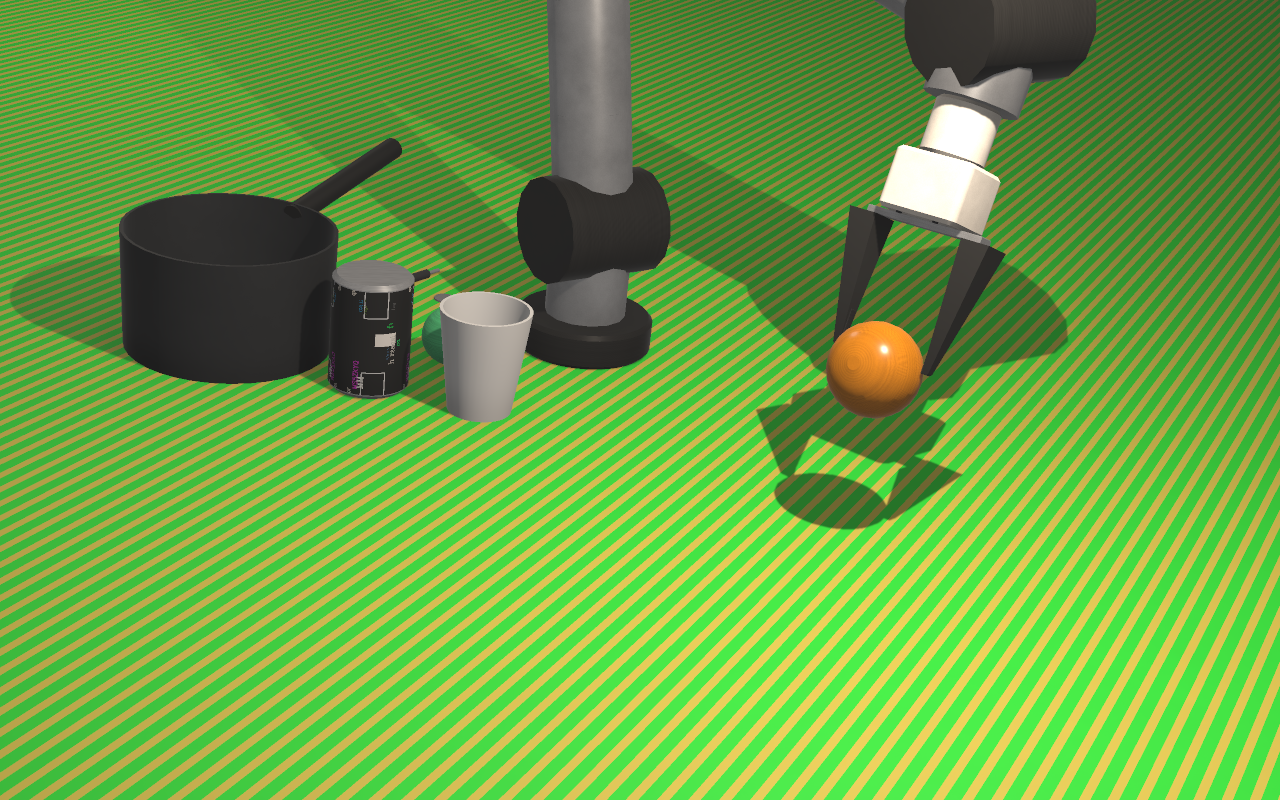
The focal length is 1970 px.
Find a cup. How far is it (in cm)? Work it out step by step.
Location: (483, 352)
Opposite edges: (486, 292), (486, 421)
Size in pixels = 421 − 292 = 129 px
Real size ≈ 12.0 cm
Distance = focal length × real size / size in pixels = 1970 × 12.0 / 129 = 183.3 cm
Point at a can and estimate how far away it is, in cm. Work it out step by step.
Location: (370, 329)
Opposite edges: (366, 398), (374, 260)
Size in pixels = √((374 − 366)² + (398 − 260)²) = 138 px
Real size ≈ 12.5 cm
Distance = focal length × real size / size in pixels = 1970 × 12.5 / 138 = 178.4 cm
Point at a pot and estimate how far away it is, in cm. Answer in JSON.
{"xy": [234, 301], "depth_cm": 175.9}
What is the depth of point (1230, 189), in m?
2.71
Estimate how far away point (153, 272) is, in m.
1.76
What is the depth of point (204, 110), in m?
2.55
